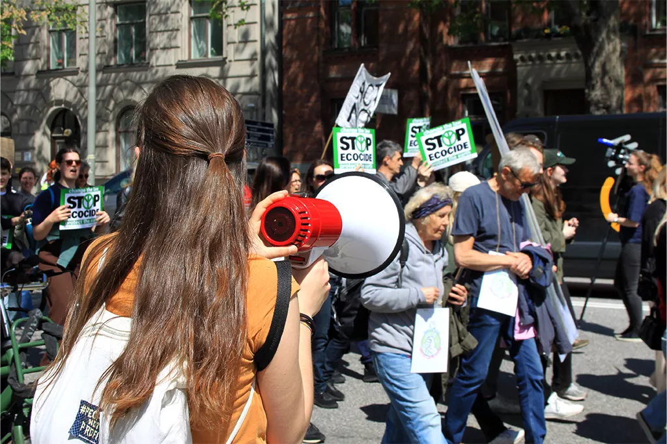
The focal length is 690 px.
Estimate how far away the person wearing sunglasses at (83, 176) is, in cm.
596.1
